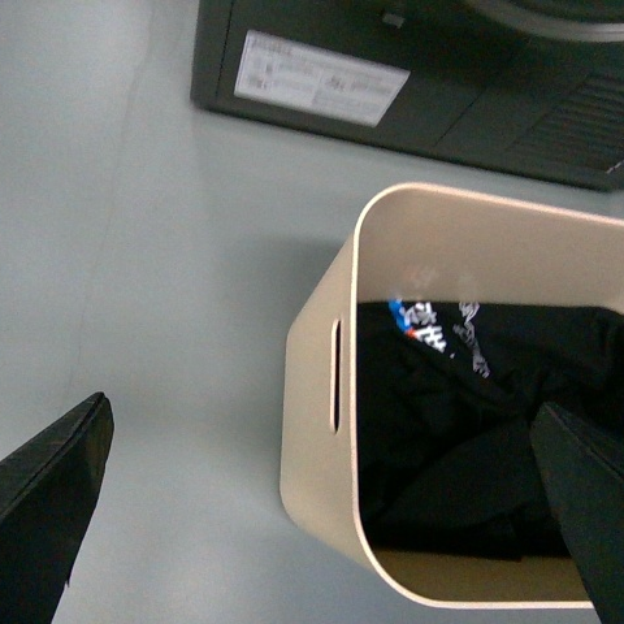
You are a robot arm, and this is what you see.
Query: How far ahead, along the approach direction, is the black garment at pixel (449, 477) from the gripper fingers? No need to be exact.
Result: about 24 centimeters
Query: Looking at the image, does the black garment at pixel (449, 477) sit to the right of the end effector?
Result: yes
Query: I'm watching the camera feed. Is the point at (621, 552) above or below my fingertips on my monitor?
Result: below
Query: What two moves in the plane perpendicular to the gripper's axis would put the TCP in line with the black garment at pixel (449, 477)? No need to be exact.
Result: 14 centimeters to the right; 28 centimeters down
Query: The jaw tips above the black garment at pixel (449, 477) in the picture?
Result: yes
